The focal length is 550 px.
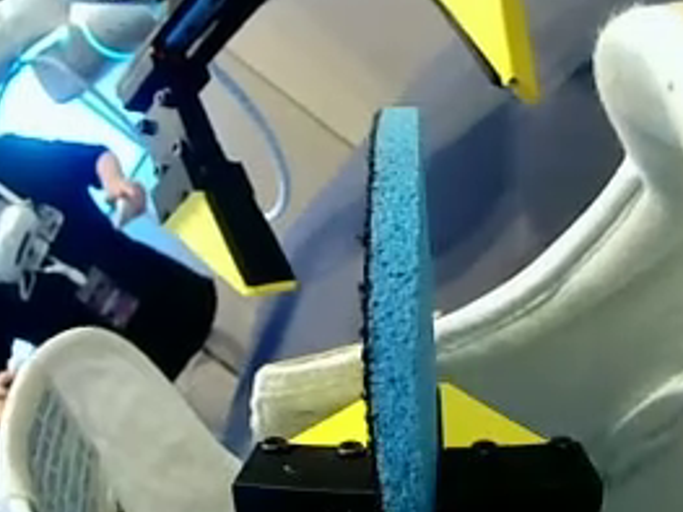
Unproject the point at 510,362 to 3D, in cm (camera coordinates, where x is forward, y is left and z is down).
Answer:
(11.8, -3.7, 2.5)

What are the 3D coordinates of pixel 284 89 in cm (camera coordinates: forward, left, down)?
(194.8, 22.0, -60.5)

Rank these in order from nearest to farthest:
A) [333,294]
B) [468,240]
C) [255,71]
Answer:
[468,240]
[333,294]
[255,71]

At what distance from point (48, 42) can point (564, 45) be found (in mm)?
567

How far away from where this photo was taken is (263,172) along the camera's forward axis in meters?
2.12

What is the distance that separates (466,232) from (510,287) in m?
0.25

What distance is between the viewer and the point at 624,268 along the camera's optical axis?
9.9 cm

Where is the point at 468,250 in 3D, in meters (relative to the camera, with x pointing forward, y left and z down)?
(0.337, -0.079, -0.003)

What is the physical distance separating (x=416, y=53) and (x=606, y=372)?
162.4 centimetres

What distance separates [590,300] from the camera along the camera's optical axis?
105 mm

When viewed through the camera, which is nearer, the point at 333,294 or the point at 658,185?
the point at 658,185

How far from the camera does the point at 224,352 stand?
1269mm

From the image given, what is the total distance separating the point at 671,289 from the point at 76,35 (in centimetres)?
63.2

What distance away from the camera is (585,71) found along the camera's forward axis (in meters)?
0.33

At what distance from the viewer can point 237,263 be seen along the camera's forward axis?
15.4 cm

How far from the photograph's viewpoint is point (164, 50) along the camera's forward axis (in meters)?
0.17

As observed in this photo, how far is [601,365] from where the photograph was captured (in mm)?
116

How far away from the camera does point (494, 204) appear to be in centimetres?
34.0

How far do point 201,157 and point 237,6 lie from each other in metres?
0.06

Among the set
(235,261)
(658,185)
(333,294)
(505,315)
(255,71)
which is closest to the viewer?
(658,185)

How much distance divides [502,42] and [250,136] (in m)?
2.02

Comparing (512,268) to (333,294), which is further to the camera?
(333,294)
